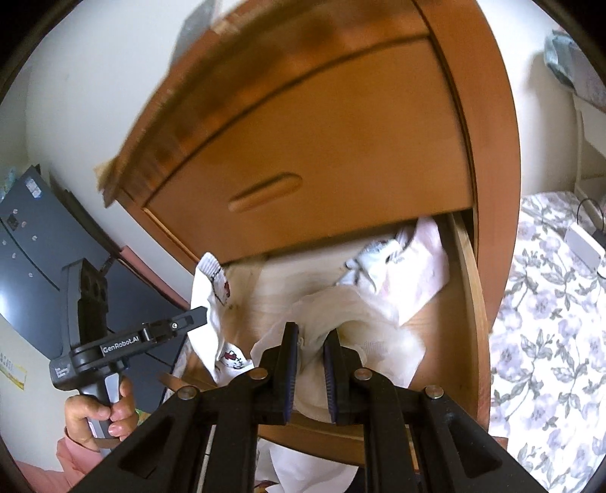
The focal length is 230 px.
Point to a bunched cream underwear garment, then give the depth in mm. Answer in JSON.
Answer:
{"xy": [359, 315], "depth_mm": 116}

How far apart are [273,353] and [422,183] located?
0.168 meters

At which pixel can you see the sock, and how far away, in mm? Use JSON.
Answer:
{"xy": [206, 299], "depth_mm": 224}

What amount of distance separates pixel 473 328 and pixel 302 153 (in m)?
0.202

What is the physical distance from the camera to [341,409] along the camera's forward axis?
6.1 cm

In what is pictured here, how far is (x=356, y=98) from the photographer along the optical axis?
127mm

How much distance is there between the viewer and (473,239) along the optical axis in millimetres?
189

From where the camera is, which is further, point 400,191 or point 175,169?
point 175,169

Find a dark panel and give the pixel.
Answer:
(30, 246)

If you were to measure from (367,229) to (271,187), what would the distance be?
19.6cm

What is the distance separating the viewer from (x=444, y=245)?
0.833 feet

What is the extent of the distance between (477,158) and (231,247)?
0.967 ft

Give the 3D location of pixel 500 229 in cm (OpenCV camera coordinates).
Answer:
(18.0, -3.4, 16.0)

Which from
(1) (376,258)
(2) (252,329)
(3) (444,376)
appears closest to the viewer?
(3) (444,376)

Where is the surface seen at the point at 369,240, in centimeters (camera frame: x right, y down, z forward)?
(9.4, -3.9, 34.4)

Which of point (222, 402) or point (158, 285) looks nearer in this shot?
point (222, 402)

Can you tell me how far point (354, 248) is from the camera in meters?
0.351

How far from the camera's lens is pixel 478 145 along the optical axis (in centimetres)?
11.6

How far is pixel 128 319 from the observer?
1098 millimetres

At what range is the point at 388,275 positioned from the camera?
26.6cm
